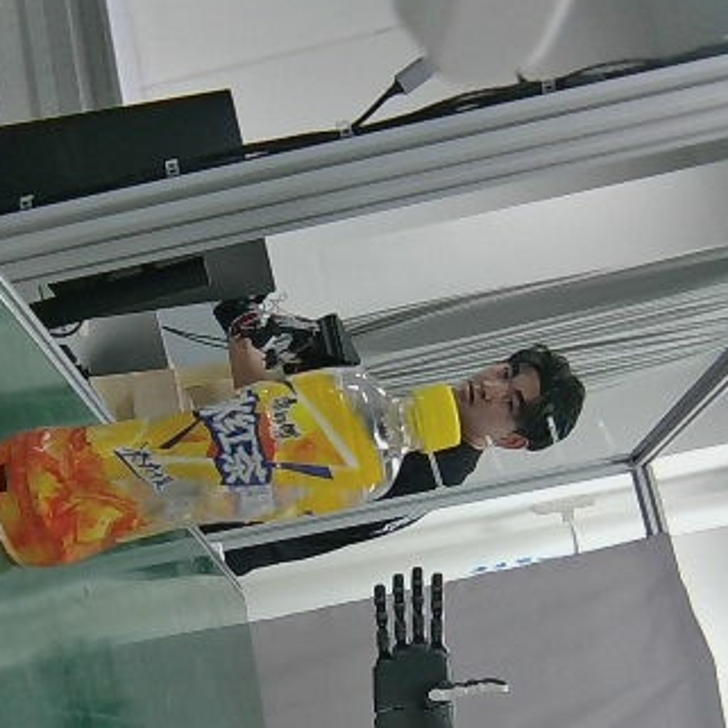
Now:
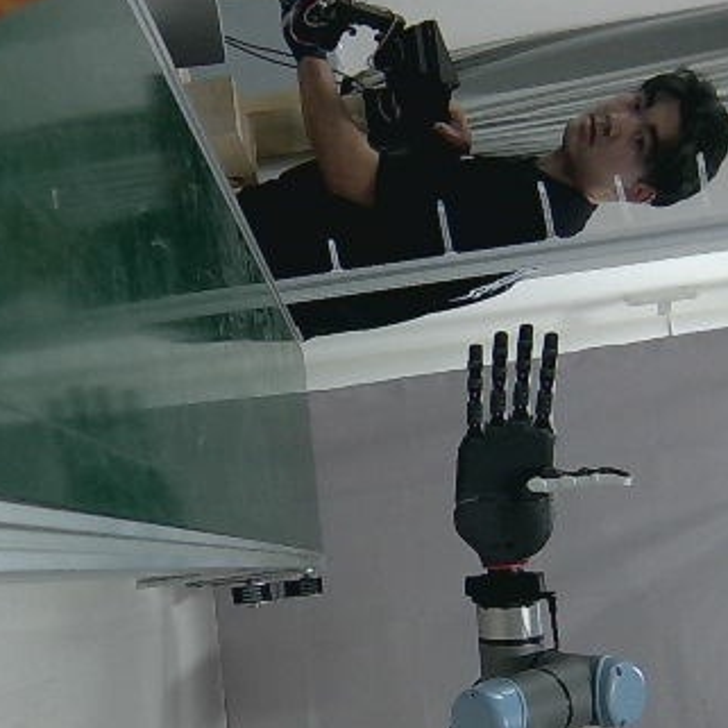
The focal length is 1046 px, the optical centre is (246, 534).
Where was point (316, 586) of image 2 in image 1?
out of view
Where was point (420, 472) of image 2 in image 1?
[351, 685]
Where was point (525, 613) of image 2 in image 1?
out of view
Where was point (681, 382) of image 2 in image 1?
[556, 598]
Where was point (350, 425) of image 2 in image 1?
[289, 648]
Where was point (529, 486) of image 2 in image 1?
[431, 696]
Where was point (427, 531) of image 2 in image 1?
out of view
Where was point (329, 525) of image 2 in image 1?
out of view
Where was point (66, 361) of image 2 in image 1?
[100, 679]
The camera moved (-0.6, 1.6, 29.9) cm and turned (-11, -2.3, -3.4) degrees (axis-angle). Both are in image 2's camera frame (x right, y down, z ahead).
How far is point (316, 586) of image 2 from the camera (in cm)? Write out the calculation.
Match in image 1: out of view, so can't triangulate
Estimated depth ≈ 134.1 cm
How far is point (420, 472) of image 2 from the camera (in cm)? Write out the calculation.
Match in image 1: (351, 685)
Lens distortion: small
With the camera's turn undone = (351, 685) rotated by (11, 2.3, 3.4) degrees = (389, 491)
Disparity in x = 389 - 420 = -31 px
Pixels from centre = 389 - 246 = 143 px
Depth = (focal length × move right - pixels from centre × move ahead) / disparity = (1046 × (-0.6) - 143 × 29.9) / (-31) = (-627.6 - 4275.7) / (-31) = -4903.3 / (-31) = 158.2 cm
